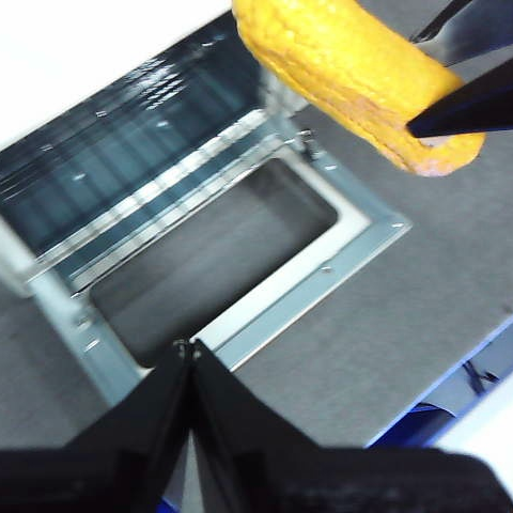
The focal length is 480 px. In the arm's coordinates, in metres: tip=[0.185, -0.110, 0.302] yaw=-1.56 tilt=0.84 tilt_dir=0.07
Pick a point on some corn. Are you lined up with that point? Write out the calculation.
Corn: pixel (327, 48)
Going straight down, the gripper lands at: (217, 466)
Offset right in the picture ≈ 0.044 m
Offset up in the picture ≈ 0.097 m
Picture right, in the arm's axes = (cos(yaw), sin(yaw)) = (cos(-1.56), sin(-1.56)) = (0.011, -1.000)
Picture up, in the arm's axes = (-sin(yaw), cos(yaw)) = (1.000, 0.011)
Move = offset right × picture right + offset up × picture up = 0.044 × (0.011, -1.000) + 0.097 × (1.000, 0.011) = (0.097, -0.043) m
Goal = tip + move = (0.185, -0.110) + (0.097, -0.043) = (0.282, -0.153) m
Distance to move = √(0.097² + (-0.043)²) = 0.106 m
Lined up (within 0.02 m)? 0.106 ≥ 0.02, so no
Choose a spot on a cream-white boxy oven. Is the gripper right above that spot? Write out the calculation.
Cream-white boxy oven: pixel (173, 208)
Going straight down, the gripper lands at: (217, 466)
Offset right in the picture ≈ -0.034 m
Offset up in the picture ≈ 0.219 m
Picture right, in the arm's axes = (cos(yaw), sin(yaw)) = (cos(-1.56), sin(-1.56)) = (0.011, -1.000)
Picture up, in the arm's axes = (-sin(yaw), cos(yaw)) = (1.000, 0.011)
Move = offset right × picture right + offset up × picture up = -0.034 × (0.011, -1.000) + 0.219 × (1.000, 0.011) = (0.219, 0.036) m
Goal = tip + move = (0.185, -0.110) + (0.219, 0.036) = (0.404, -0.074) m
Distance to move = √(0.219² + 0.036²) = 0.222 m
Lined up (within 0.02 m)? 0.222 ≥ 0.02, so no
